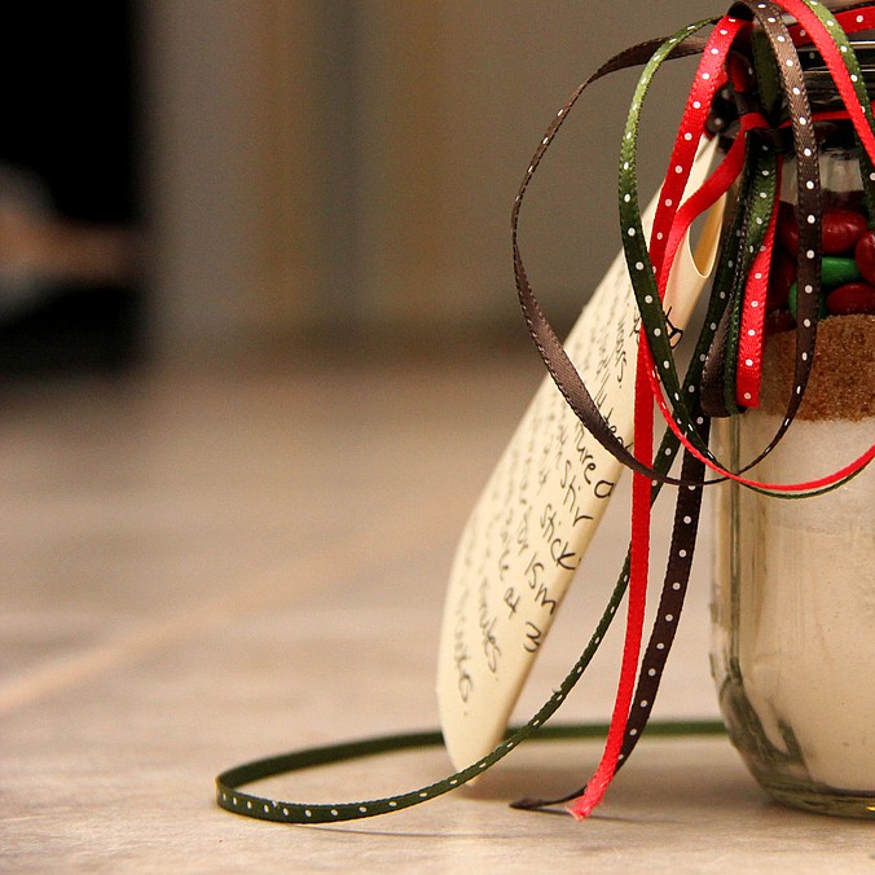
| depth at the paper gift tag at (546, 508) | 46.1 cm. |
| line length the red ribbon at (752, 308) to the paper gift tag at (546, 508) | 5.5 cm. |
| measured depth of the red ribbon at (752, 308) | 43.2 cm. |
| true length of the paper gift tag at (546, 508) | 10.9 cm. |
